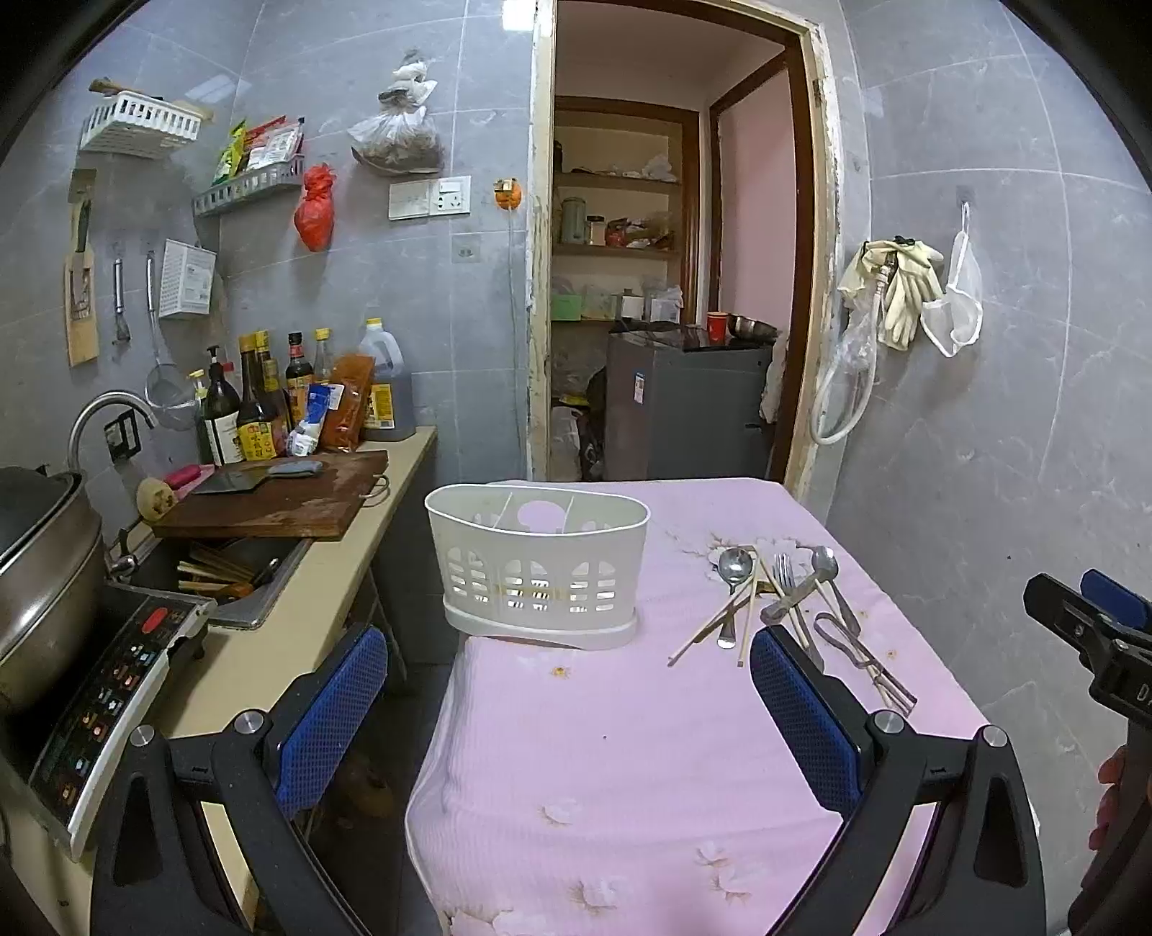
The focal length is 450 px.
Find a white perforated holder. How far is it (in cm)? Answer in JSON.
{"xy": [561, 586], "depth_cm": 35.4}
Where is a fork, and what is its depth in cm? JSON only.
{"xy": [785, 573], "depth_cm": 48.2}
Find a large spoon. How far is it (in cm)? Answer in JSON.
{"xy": [734, 564], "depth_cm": 48.7}
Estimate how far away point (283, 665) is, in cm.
32.1
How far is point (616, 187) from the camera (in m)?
1.832
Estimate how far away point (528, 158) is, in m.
0.701
